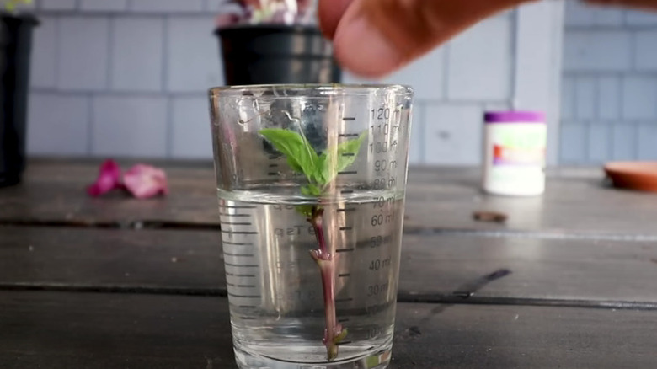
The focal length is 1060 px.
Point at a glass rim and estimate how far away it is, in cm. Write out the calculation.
Position in the image: (314, 88)
Endpoints: (208, 90), (412, 88)
Apparent size = √((412 − 208)² + (90 − 88)²) = 204 px
Real size ≈ 7.4 cm
Distance from the camera = focal length × real size ÷ apparent size = 1060 × 7.4 ÷ 204 = 38.5 cm
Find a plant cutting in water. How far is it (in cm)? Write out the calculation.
Position in the image: (316, 211)
Endpoints: (302, 134), (336, 356)
Apparent size = √((336 − 302)² + (356 − 134)²) = 225 px
Real size ≈ 8.2 cm
Distance from the camera = focal length × real size ÷ apparent size = 1060 × 8.2 ÷ 225 = 38.6 cm
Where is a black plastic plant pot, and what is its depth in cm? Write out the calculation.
Position in the image: (277, 55)
Endpoints: (221, 51), (334, 60)
Apparent size = √((334 − 221)² + (60 − 51)²) = 113 px
Real size ≈ 9.8 cm
Distance from the camera = focal length × real size ÷ apparent size = 1060 × 9.8 ÷ 113 = 91.9 cm
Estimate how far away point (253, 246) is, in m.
0.392
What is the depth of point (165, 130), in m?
1.265
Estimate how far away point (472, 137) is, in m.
1.246
